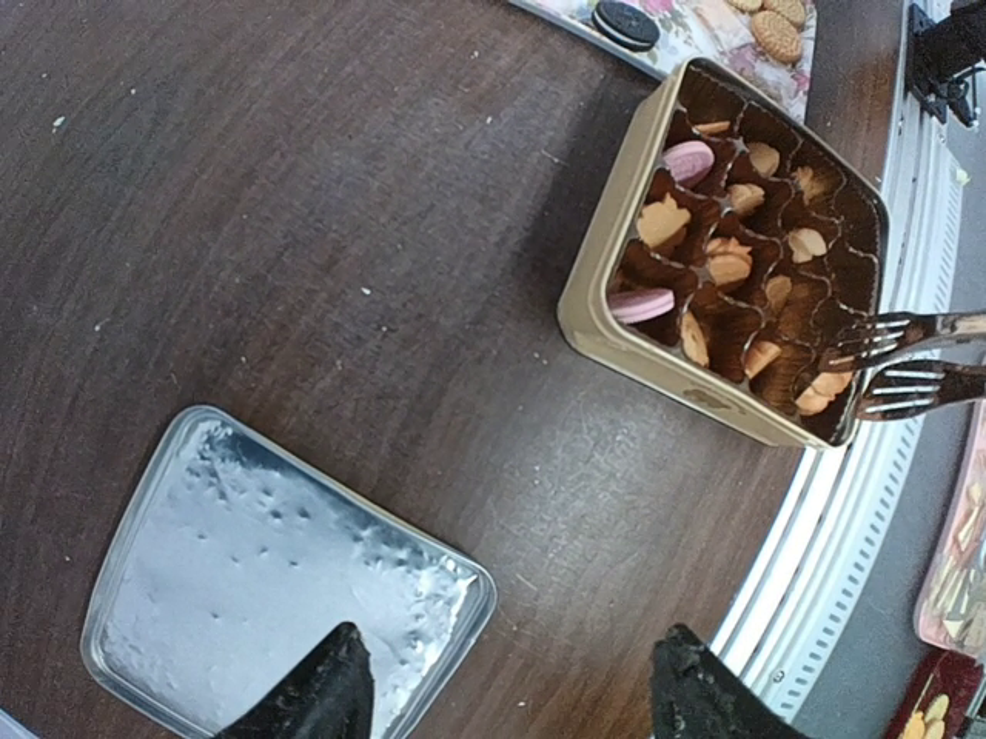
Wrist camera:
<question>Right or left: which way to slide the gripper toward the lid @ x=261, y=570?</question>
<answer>Left.</answer>
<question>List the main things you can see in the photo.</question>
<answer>Table, open tin, shiny lid, cookies, forks, gripper</answer>
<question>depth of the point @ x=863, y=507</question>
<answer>Approx. 326 mm.</answer>
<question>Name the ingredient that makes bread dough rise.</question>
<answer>Yeast</answer>
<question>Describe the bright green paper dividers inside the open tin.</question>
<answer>The dividers inside the open tin are dark brown, not bright green.</answer>
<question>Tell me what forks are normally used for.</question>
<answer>Picking up and eating food</answer>
